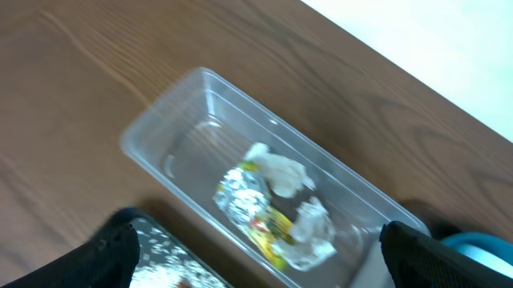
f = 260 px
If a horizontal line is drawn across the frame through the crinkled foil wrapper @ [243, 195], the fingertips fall below it.
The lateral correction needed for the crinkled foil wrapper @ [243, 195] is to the left.
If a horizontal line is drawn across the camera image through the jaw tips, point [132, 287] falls below it.
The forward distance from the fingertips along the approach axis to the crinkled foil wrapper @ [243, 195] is 18.3 cm.
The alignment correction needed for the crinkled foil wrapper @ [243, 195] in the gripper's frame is 1.8 cm left and 12.1 cm down.
